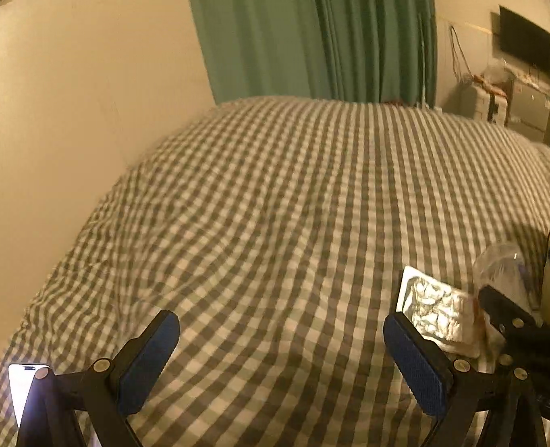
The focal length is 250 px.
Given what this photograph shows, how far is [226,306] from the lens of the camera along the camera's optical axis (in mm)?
195

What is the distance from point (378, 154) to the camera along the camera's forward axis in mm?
346

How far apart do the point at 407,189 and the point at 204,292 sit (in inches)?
10.42

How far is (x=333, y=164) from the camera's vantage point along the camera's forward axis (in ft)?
1.124

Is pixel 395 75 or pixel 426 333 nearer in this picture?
pixel 426 333

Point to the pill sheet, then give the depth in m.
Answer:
(436, 313), 0.167 m

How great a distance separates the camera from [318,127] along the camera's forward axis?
0.414 meters

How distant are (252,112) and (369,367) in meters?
0.451

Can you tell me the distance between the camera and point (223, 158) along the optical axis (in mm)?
348

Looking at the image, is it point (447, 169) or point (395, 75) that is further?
point (395, 75)

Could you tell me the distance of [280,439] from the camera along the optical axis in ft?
0.311

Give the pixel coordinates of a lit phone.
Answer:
(22, 385)

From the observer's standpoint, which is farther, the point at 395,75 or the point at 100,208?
the point at 395,75

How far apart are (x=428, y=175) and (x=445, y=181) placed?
1.05 inches

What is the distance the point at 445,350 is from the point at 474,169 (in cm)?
29.4

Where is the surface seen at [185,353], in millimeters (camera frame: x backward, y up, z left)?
(-145, -88, 62)

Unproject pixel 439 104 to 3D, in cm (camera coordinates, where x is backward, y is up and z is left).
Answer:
(-153.5, 100.7, -133.0)

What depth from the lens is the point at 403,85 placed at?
1682 mm

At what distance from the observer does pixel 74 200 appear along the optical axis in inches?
12.41
